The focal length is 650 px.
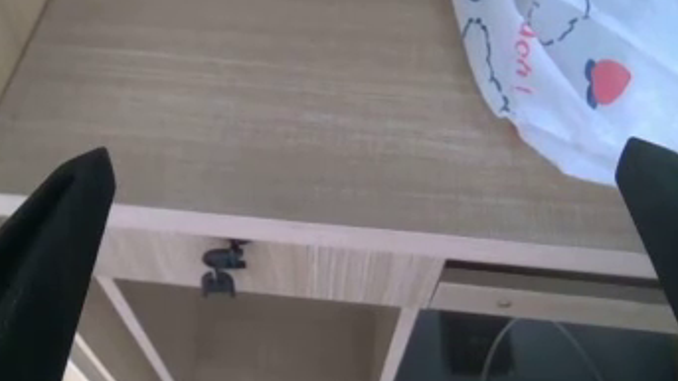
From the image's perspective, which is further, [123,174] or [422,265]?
[422,265]

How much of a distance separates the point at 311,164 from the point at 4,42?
0.228 m

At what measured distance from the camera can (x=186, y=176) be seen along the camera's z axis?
40.5 cm

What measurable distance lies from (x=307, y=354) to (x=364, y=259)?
51.9cm

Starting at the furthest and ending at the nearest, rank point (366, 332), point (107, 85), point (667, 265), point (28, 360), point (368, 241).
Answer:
point (366, 332) > point (107, 85) > point (368, 241) > point (667, 265) > point (28, 360)

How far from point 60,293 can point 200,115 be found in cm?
34.3

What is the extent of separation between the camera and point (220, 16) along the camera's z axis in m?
0.488

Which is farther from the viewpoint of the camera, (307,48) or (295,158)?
(307,48)

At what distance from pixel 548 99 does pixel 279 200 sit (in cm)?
16.8

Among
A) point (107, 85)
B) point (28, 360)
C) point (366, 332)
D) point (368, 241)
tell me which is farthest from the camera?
point (366, 332)

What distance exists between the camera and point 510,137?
0.437m

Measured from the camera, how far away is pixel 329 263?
458 mm

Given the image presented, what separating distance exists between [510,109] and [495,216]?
0.068 m

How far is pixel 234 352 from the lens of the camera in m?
0.926

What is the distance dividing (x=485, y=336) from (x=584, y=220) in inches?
27.90

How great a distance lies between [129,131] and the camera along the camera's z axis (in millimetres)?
423

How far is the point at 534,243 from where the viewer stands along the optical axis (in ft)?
1.289

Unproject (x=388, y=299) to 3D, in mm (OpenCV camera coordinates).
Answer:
(38, 86, 514)

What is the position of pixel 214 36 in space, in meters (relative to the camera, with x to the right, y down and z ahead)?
(-0.092, -0.113, 0.476)

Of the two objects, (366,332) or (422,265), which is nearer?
(422,265)

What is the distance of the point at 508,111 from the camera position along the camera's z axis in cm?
41.4

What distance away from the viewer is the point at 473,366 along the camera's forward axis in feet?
3.425

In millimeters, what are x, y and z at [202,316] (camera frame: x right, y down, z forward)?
(-200, 186, 945)
